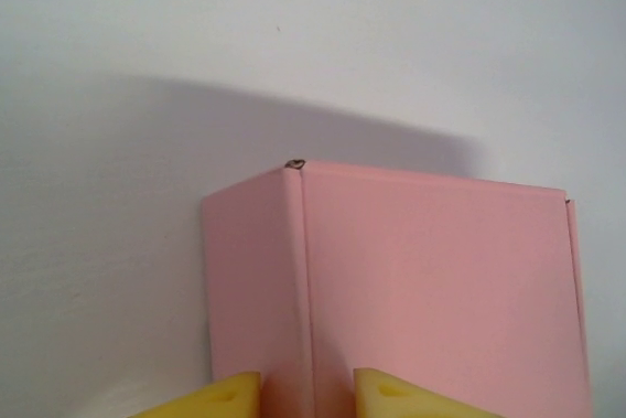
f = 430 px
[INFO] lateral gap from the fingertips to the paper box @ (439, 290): right by 4 cm
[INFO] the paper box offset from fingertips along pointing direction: 3 cm
